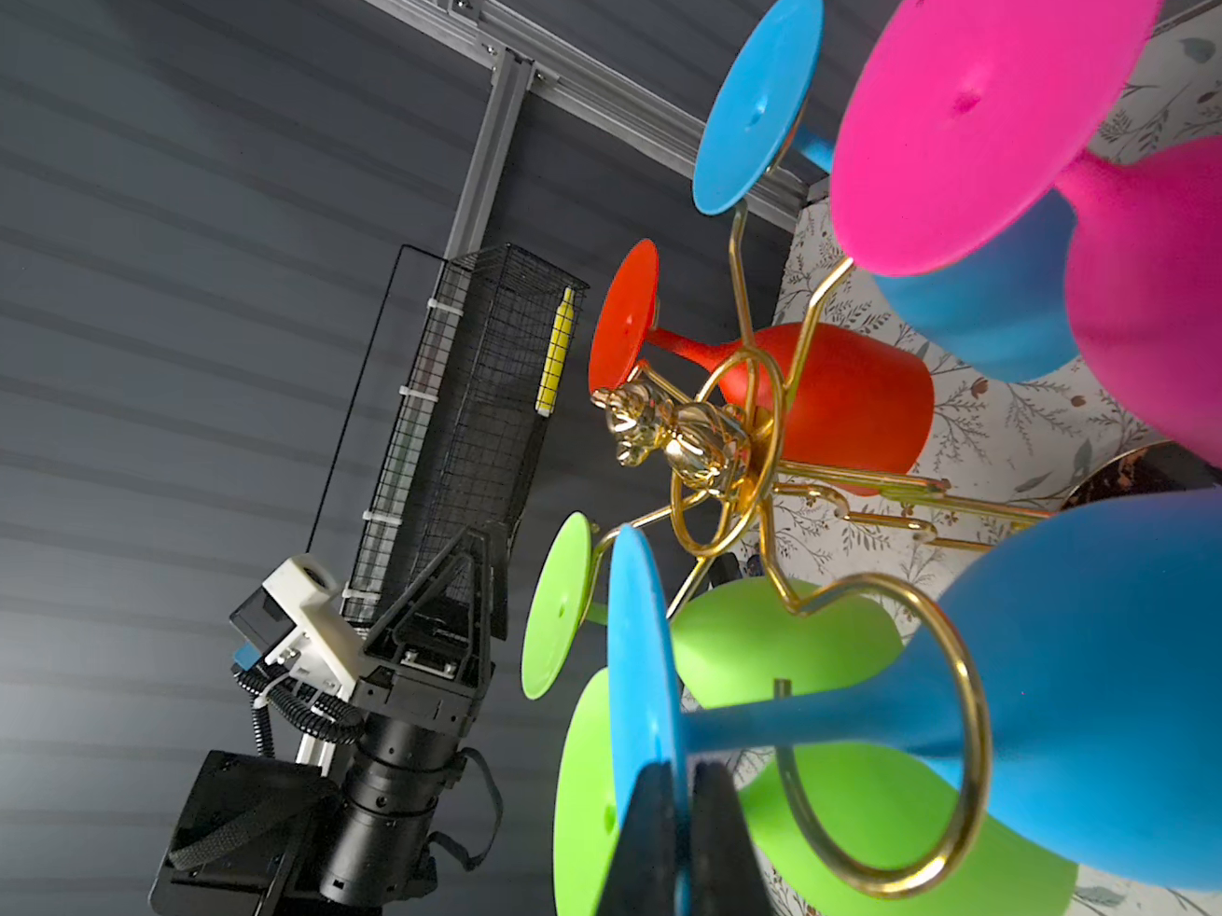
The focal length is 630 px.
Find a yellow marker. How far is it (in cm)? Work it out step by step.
Position in the image: (567, 306)
Edges: (542, 416), (571, 290)
Apparent size = √((571 - 542)² + (416 - 290)²) = 129 px
Actual size ≈ 11.7 cm
Depth = focal length · actual size / apparent size = 630 · 11.7 / 129 = 57.1 cm
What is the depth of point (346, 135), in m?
0.636
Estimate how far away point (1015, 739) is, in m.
0.111
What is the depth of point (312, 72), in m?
0.621
